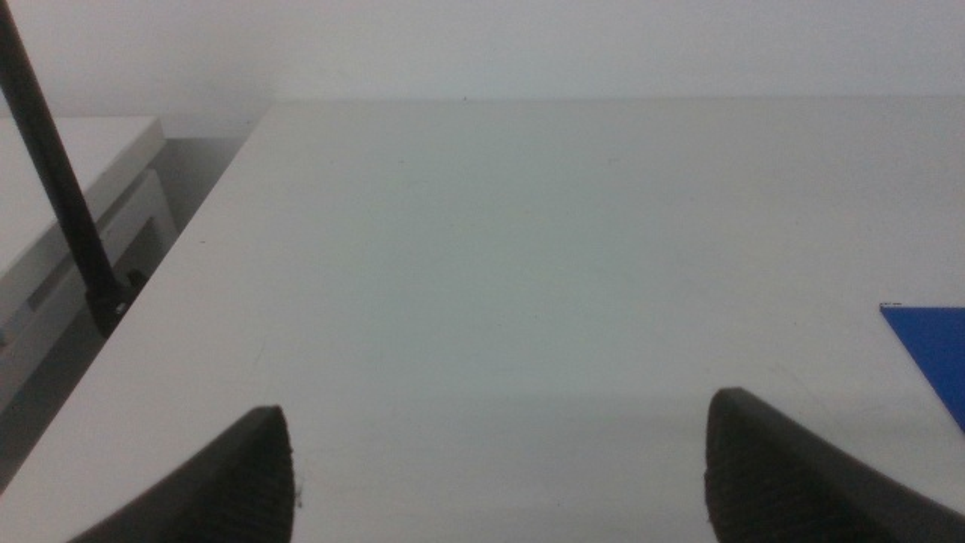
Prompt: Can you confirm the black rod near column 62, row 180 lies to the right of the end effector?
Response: no

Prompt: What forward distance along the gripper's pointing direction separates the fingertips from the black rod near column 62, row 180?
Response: 11.7 in

